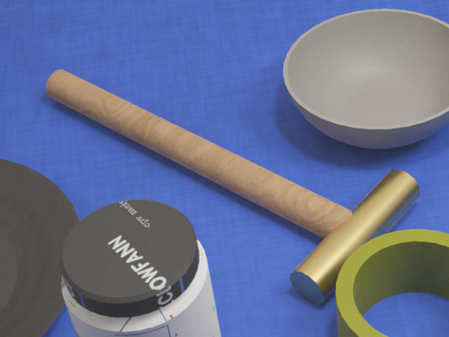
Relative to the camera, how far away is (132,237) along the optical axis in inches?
20.88

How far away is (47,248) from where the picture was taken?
70.9cm

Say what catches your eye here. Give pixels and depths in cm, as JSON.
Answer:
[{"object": "jar", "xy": [137, 274], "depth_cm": 51.2}]

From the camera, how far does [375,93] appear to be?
800mm

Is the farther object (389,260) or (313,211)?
(313,211)

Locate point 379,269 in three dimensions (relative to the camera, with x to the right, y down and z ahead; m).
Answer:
(0.095, 0.061, 0.639)

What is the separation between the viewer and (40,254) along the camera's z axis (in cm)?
70.9

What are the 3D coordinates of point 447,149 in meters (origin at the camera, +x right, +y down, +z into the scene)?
(0.161, -0.014, 0.753)

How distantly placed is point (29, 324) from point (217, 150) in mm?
181

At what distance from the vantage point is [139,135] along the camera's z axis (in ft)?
2.541

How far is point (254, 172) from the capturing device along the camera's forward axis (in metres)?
0.721

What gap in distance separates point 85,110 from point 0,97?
0.092 m

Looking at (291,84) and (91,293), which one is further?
(291,84)

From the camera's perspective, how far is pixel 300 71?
0.787m

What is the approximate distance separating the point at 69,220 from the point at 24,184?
0.056m

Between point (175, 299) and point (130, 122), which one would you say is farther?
point (130, 122)

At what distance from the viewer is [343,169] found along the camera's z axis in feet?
2.461

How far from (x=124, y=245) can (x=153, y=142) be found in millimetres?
247
